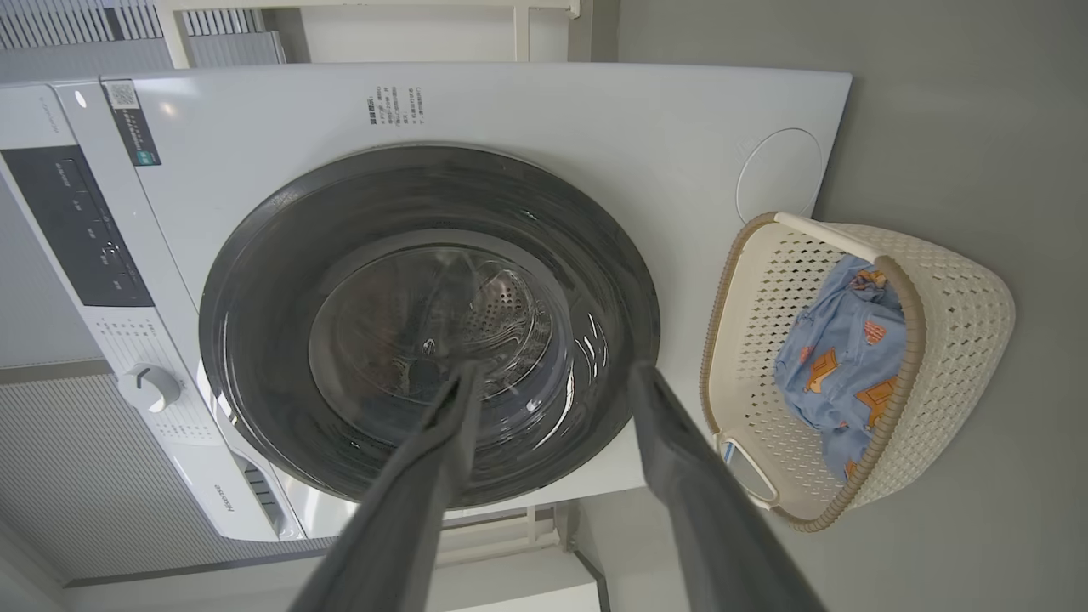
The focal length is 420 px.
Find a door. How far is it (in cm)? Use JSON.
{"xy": [280, 256], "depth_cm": 33.8}
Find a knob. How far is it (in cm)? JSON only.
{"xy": [149, 386], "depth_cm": 40.8}
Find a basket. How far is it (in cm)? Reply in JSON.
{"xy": [960, 298], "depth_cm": 28.2}
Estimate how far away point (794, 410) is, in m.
0.45
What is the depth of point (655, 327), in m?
0.45
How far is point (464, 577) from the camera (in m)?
1.69
